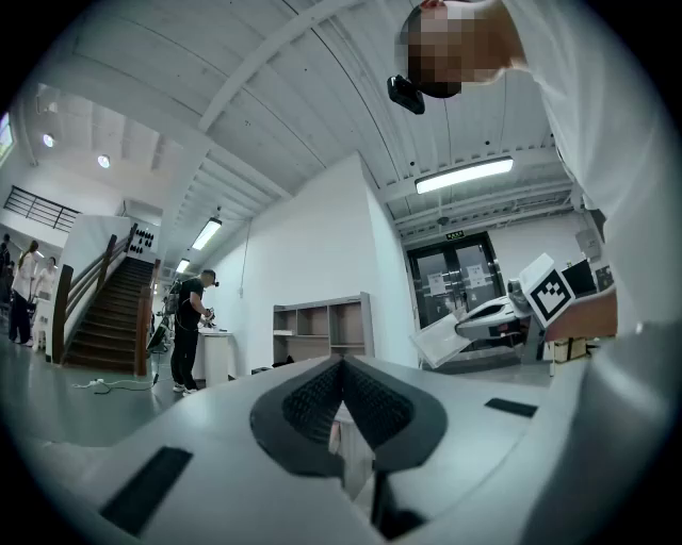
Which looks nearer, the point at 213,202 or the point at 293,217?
the point at 293,217

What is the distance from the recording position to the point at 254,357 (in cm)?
165.7

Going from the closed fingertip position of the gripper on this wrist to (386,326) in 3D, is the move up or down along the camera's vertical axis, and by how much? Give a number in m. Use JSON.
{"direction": "down", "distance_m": 0.291}

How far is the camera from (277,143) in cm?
136.6

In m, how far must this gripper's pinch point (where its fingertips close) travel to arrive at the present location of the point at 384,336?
0.976

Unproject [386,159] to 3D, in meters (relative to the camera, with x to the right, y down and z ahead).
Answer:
(0.562, -1.399, 1.667)

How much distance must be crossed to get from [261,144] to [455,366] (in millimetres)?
4425

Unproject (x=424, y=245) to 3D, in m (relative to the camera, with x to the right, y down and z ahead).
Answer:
(1.998, -0.674, 3.504)

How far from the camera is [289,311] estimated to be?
1454 mm

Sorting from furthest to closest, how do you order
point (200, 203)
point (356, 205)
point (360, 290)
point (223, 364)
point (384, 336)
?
point (200, 203), point (223, 364), point (356, 205), point (360, 290), point (384, 336)

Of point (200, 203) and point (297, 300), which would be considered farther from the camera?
point (200, 203)

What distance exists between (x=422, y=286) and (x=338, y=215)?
9.243ft

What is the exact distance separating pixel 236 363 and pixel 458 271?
14.433ft

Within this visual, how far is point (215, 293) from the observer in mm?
2740

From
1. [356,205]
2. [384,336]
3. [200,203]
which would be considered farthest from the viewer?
[200,203]

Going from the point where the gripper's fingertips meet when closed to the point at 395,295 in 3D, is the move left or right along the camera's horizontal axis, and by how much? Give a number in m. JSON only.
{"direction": "right", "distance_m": 0.496}

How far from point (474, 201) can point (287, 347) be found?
3381mm

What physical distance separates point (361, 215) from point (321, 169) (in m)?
1.018

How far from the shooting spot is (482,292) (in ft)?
8.697

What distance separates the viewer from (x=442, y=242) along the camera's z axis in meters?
3.331

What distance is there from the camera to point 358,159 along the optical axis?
1.483 meters

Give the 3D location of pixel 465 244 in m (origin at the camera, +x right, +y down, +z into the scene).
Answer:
(2.816, -0.667, 3.049)

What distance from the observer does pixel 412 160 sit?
166.3cm

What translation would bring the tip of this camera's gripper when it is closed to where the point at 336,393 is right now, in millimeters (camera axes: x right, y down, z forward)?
(-11, 29, -14)

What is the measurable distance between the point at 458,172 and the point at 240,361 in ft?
11.382

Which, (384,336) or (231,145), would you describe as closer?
(384,336)

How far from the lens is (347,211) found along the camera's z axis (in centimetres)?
138.1
